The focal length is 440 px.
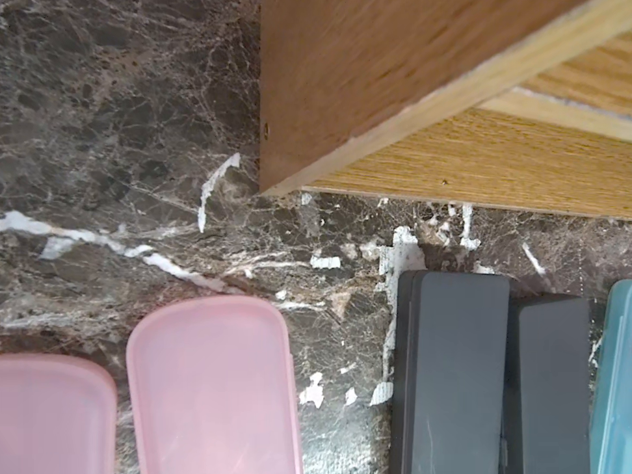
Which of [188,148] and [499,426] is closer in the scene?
[188,148]

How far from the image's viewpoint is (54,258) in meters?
0.212

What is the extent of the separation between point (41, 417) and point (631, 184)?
386 millimetres

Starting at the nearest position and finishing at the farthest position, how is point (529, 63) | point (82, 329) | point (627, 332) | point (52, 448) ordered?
1. point (529, 63)
2. point (52, 448)
3. point (82, 329)
4. point (627, 332)

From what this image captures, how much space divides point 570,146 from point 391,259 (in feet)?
0.495

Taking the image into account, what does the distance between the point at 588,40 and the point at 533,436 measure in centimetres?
27.8

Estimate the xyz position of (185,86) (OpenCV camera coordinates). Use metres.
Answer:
(-0.061, -0.067, 0.232)

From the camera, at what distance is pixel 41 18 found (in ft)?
0.705

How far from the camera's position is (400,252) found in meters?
0.267

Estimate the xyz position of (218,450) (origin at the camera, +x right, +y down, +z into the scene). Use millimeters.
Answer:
(-46, 97, 210)

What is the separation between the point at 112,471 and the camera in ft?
0.655

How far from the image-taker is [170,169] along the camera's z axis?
228 millimetres

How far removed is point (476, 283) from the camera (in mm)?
257

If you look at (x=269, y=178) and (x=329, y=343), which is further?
(x=329, y=343)

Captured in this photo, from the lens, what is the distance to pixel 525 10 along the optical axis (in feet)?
0.213

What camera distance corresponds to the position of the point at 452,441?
0.247 metres

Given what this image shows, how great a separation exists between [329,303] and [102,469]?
128 mm

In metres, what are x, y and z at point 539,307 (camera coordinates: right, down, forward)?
(0.152, 0.045, 0.275)

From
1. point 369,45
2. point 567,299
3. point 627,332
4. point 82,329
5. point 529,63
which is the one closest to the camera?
point 529,63

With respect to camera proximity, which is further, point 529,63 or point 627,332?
point 627,332

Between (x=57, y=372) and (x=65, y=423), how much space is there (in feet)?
0.066

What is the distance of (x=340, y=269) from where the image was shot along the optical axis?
0.833 ft

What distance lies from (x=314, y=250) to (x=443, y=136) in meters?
0.098
